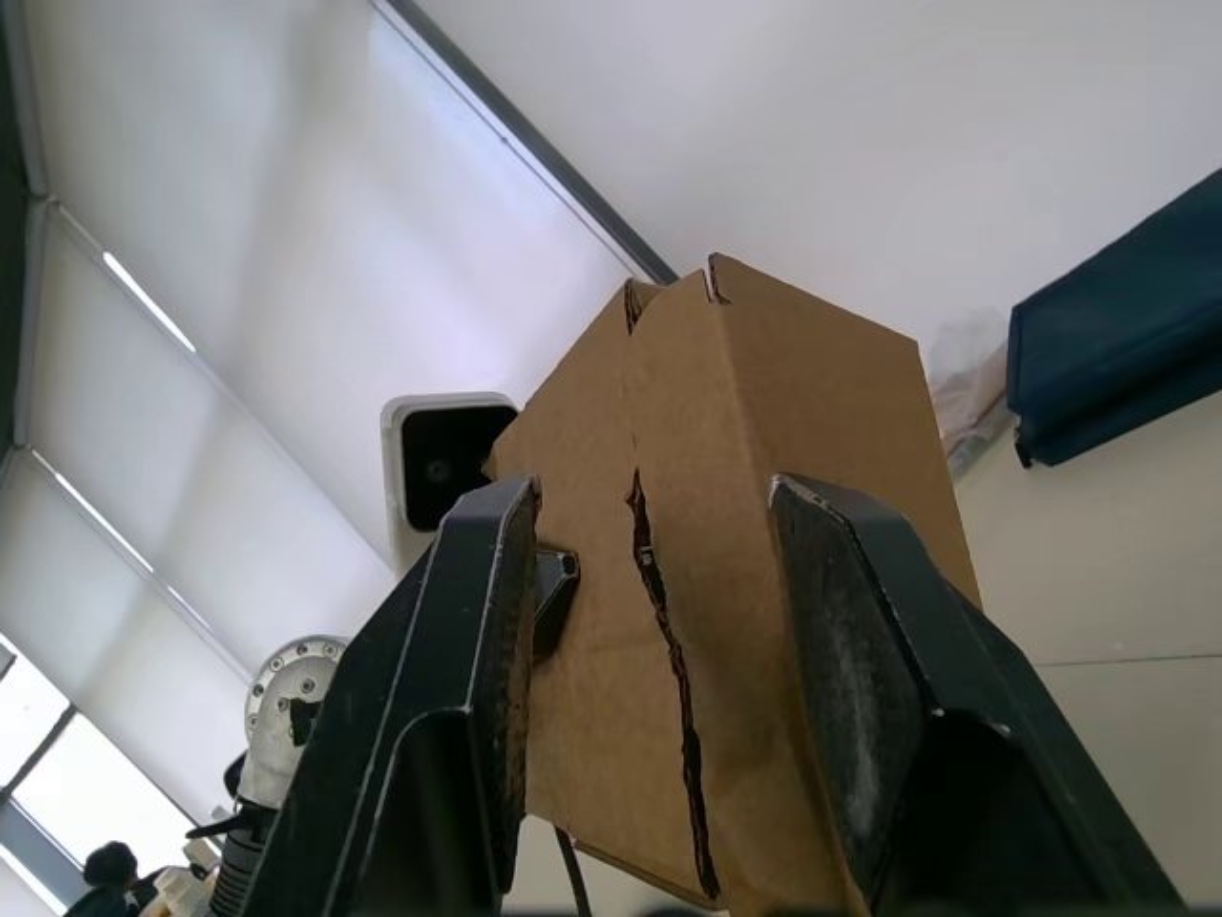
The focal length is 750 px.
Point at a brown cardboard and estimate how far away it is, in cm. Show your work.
Pixel: (697, 390)
Edge pixels: (612, 859), (819, 300)
Size in pixels = √((819 − 612)² + (859 − 300)²) = 596 px
True size ≈ 9.6 cm
Depth = focal length × true size / size in pixels = 750 × 9.6 / 596 = 12.1 cm
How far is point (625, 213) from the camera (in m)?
1.000
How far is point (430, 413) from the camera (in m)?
0.236
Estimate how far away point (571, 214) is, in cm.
105.7
